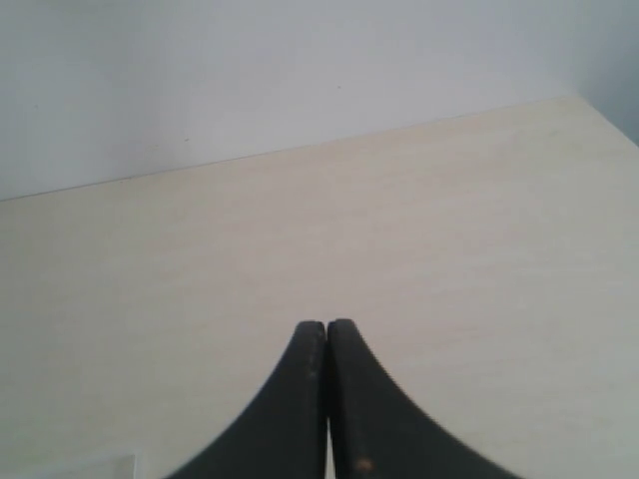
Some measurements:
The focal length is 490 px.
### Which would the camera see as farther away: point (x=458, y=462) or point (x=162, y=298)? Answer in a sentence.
Of point (x=458, y=462) and point (x=162, y=298), the more remote from the camera is point (x=162, y=298).

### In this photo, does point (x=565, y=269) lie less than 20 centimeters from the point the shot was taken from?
No.

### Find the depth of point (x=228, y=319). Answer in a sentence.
Measured from the camera, point (x=228, y=319) is 49.1 centimeters away.

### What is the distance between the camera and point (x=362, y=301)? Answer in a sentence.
From the look of it, point (x=362, y=301) is 48.6 centimeters from the camera.

